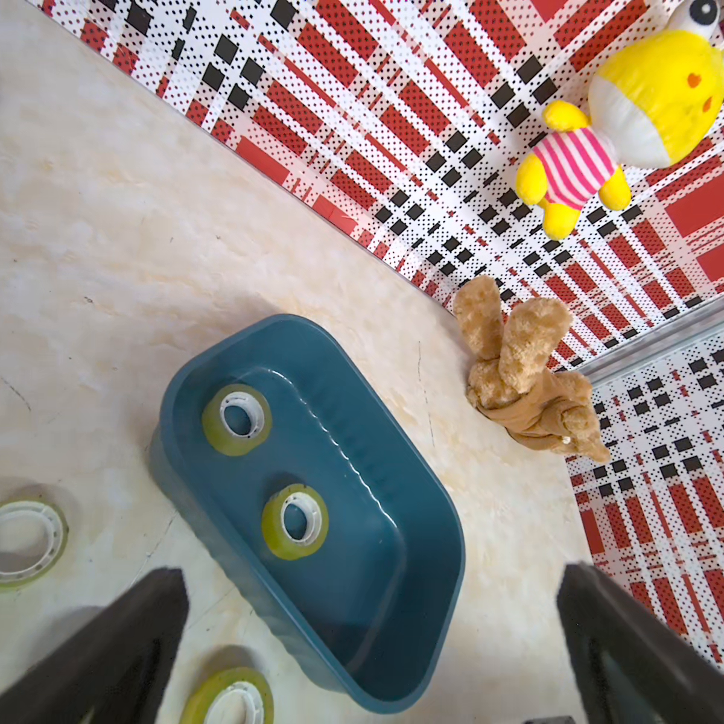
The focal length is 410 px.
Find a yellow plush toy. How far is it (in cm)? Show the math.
Location: (656, 94)
Opposite edges: (596, 72), (669, 165)
Apparent span = √((669 - 596)² + (165 - 72)²) = 118 px
Actual span ≈ 11.1 cm
Distance = focal length · actual span / apparent span = 410 · 11.1 / 118 = 38.6 cm
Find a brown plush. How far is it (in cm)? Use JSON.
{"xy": [540, 403], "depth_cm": 54.4}
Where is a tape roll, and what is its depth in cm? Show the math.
Location: (234, 443)
Opposite edges: (212, 445), (262, 395)
Apparent span = √((262 - 212)² + (445 - 395)²) = 71 px
Actual span ≈ 5.2 cm
Distance = focal length · actual span / apparent span = 410 · 5.2 / 71 = 30.0 cm
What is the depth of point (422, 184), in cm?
55.8
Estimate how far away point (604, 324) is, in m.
0.74
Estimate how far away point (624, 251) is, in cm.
62.4
